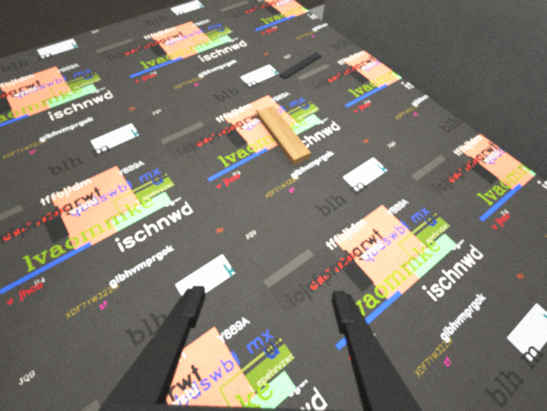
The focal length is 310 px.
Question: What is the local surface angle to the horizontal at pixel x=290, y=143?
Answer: Approx. 0 degrees.

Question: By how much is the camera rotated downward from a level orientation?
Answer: Approx. 59 degrees.

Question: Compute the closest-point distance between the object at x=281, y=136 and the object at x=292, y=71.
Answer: Approx. 8.5 centimetres.

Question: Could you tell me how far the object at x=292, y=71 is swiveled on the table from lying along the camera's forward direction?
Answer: Approx. 41 degrees.

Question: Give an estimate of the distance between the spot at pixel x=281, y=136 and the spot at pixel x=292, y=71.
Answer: Approx. 16.8 centimetres.

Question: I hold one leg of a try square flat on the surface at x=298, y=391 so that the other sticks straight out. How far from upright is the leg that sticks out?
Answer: Approx. 0 degrees.

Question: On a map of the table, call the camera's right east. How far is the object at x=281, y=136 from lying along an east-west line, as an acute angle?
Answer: Approx. 60 degrees.

